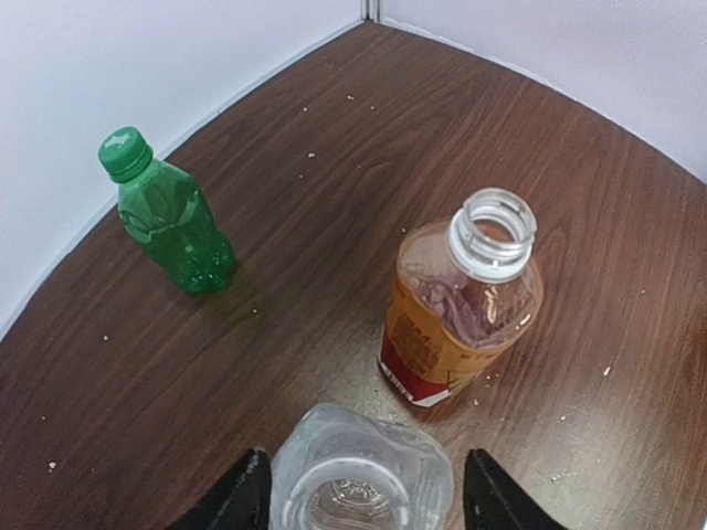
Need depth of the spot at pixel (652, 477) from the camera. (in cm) About 21.8 cm from the camera.
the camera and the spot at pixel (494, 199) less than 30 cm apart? Yes.
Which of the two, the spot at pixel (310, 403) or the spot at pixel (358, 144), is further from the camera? The more distant is the spot at pixel (358, 144).
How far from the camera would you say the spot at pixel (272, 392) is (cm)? It's about 26.9 cm away.
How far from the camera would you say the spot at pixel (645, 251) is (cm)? It's roughly 32.0 cm from the lens.
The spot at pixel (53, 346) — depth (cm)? Approximately 28.5 cm.
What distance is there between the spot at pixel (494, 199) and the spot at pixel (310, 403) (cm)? It comes to 20.5 cm.
